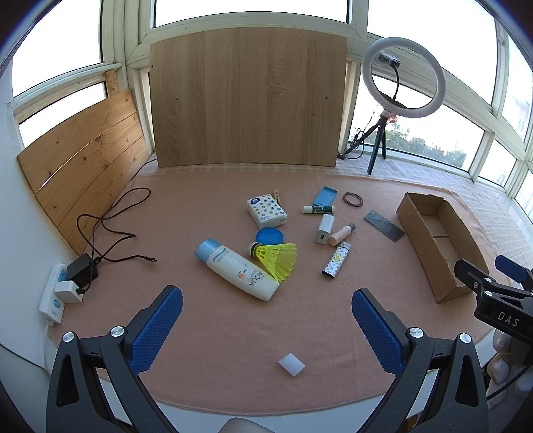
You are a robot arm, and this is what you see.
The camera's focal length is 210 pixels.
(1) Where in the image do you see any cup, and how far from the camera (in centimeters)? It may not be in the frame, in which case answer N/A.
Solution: N/A
(2) Does the photo show a blue lid?
Solution: Yes.
(3) Locate a patterned lighter with one point. It may not be in the frame, in which case answer N/A.
Solution: column 336, row 260
(4) At which pixel can you see a white charger, and how far away, in centimeters? It may not be in the frame, in which case answer N/A.
Solution: column 325, row 228, 35.9 cm
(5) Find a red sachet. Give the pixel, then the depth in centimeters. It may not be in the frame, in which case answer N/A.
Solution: N/A
(6) check: width of the dotted tissue pack < 4 cm? It may not be in the frame, in which case answer N/A.
Solution: No.
